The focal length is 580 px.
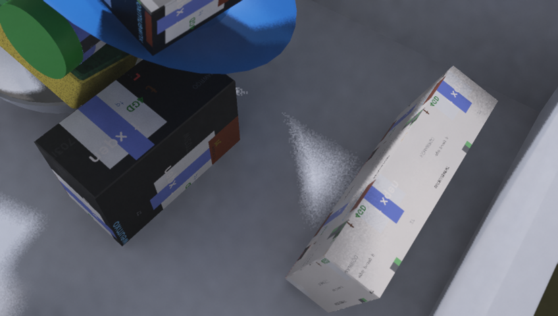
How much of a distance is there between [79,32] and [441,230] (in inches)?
11.30

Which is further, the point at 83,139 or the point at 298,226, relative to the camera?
the point at 298,226

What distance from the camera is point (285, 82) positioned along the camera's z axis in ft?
1.651

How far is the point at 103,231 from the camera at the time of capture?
43.0 cm

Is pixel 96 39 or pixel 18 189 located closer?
pixel 96 39

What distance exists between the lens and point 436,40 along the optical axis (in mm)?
499

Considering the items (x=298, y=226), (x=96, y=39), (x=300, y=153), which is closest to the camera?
(x=96, y=39)

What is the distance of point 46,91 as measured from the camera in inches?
19.25

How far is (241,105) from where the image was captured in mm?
490

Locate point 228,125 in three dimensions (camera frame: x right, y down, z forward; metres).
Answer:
(-0.038, -0.025, 0.440)

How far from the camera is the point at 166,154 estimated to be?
39.3cm

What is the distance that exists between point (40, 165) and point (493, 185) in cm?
35.5

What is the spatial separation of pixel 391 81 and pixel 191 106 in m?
0.195

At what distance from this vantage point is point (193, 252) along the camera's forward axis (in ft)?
1.387

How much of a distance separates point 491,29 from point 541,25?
0.039 metres

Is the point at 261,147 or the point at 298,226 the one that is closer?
the point at 298,226

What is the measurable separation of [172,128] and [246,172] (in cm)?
9.1

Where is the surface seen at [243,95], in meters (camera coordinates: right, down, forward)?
(-0.030, -0.054, 0.496)

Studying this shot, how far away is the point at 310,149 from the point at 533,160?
191 millimetres

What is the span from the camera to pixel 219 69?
33.3cm

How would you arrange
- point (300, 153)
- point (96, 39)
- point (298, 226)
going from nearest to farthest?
1. point (96, 39)
2. point (298, 226)
3. point (300, 153)

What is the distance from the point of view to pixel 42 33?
350mm

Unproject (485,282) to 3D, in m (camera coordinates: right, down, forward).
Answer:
(0.080, 0.048, 0.225)
